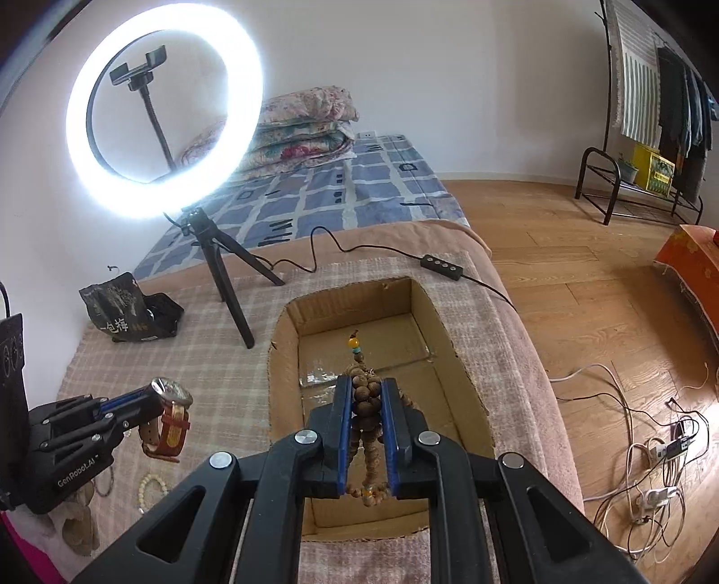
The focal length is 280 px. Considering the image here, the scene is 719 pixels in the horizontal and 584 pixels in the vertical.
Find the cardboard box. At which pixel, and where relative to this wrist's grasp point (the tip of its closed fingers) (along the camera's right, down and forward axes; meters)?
(288, 360), offset (-0.085, 0.018, 0.176)

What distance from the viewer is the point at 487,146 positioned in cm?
129.3

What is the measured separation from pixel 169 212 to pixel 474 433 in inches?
16.22

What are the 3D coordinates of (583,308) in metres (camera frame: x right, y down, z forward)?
(0.740, -0.013, 0.704)

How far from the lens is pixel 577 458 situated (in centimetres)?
41.8

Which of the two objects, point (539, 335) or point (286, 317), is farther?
point (539, 335)

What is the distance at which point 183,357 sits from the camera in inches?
14.62

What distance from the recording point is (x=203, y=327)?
1.350ft

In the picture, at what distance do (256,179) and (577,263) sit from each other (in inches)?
53.02

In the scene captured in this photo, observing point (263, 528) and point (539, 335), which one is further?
point (539, 335)

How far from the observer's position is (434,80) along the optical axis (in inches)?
40.72

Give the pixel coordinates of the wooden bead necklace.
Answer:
(366,395)

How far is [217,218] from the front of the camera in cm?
76.8

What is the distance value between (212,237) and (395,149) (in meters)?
0.98

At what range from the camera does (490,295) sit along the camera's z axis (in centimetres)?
37.2

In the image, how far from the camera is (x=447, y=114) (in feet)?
3.87

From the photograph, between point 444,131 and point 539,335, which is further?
point 444,131

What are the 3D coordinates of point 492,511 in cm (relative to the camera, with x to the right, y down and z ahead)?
(3.8, 5.8, 5.8)

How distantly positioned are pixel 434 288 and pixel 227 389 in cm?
32.1
